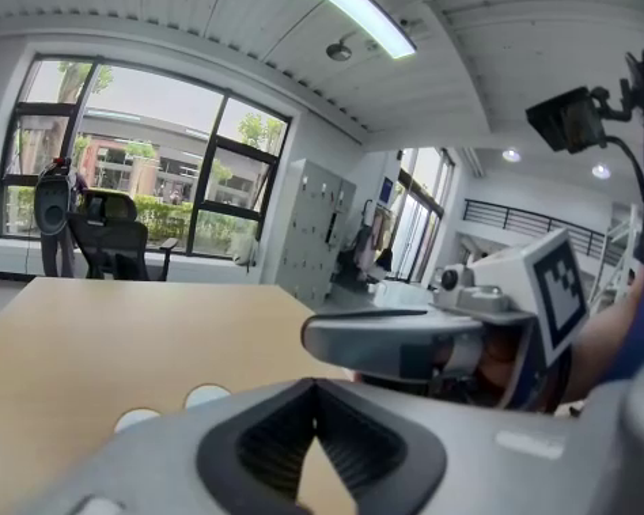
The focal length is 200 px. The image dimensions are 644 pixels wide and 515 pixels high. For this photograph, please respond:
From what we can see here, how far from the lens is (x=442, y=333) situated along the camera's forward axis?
87 millimetres

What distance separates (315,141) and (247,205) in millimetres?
1279

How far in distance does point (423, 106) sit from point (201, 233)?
3097mm

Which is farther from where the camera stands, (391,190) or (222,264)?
(391,190)

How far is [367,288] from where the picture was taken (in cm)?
392.4

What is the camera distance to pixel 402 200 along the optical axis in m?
4.69

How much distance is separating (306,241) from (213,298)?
188.3 cm

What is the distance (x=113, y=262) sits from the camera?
0.90 meters

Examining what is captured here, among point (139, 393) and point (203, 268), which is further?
point (203, 268)

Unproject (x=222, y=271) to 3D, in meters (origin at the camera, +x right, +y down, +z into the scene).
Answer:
(-1.229, 0.154, 2.342)

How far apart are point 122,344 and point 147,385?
13.6 cm

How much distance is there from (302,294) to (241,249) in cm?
99.1

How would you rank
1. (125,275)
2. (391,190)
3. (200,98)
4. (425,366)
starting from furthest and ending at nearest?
1. (391,190)
2. (200,98)
3. (125,275)
4. (425,366)

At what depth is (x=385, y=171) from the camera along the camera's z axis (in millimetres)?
3675

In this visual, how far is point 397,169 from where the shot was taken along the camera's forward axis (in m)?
3.87

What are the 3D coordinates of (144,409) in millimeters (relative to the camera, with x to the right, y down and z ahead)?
(-259, 220, 188)

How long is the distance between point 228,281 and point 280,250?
2.670 ft

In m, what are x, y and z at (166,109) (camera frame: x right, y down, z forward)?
(-1.748, -1.790, 1.741)

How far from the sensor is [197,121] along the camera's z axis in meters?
2.00

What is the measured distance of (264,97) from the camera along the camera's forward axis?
7.084ft

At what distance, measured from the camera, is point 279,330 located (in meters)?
0.58

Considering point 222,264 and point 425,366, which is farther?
point 222,264

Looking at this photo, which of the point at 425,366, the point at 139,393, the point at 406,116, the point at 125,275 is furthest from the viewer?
the point at 406,116
